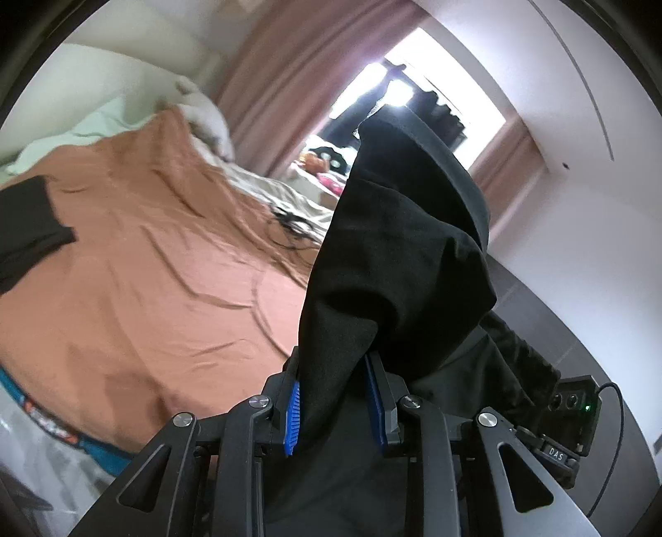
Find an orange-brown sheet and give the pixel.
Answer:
[157,264]

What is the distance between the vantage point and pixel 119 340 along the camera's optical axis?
32.0cm

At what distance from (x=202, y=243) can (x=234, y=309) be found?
28.2 centimetres

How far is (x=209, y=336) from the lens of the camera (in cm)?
49.1

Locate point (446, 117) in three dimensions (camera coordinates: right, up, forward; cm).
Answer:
(106.0, 157.6, 181.1)

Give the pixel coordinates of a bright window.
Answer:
(430, 79)

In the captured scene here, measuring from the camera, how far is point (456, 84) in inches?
63.98

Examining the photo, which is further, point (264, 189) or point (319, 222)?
point (319, 222)

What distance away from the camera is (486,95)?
1406 millimetres

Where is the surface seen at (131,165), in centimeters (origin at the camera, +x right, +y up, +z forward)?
(-75.8, 46.2, 65.7)

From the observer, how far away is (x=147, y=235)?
55.9 cm

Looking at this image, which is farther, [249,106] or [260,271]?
[249,106]

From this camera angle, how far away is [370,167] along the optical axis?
11.4 centimetres

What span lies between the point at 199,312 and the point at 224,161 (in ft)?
3.48

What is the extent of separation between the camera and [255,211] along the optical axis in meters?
1.03

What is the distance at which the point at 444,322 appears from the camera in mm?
112

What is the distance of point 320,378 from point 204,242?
30.79 inches

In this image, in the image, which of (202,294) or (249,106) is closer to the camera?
(202,294)

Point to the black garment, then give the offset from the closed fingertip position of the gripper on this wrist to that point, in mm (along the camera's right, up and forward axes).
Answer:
(397,264), offset (27, 44, -27)

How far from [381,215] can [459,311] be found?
5.8 centimetres
